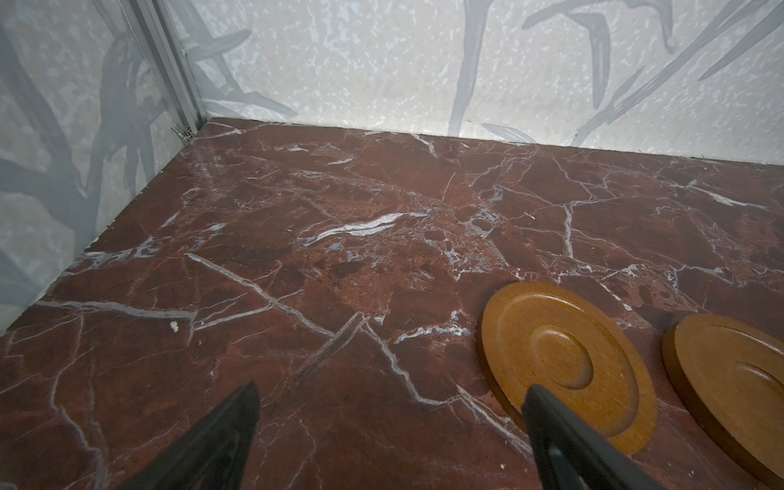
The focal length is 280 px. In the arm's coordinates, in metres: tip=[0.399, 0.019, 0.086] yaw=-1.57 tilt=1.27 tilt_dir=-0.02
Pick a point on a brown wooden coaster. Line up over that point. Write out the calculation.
Brown wooden coaster: at (551, 342)
Where the gripper would land: (379, 455)
Offset right in the image ≈ 0.119 m
Offset up in the image ≈ 0.060 m
Image right, in the arm's axes = (cos(yaw), sin(yaw)) = (cos(-1.57), sin(-1.57)) = (0.001, -1.000)
Image up, in the arm's axes = (-sin(yaw), cos(yaw)) = (1.000, 0.001)
Move = offset right * image right + offset up * image up = 0.119 * (0.001, -1.000) + 0.060 * (1.000, 0.001) = (0.060, -0.119) m
Target = tip + move = (0.399, 0.019) + (0.060, -0.119) = (0.459, -0.100) m
Distance to move = sqrt(0.060^2 + (-0.119)^2) = 0.133 m
Lined up before the move (within 0.02 m)? 0.133 >= 0.02, so no
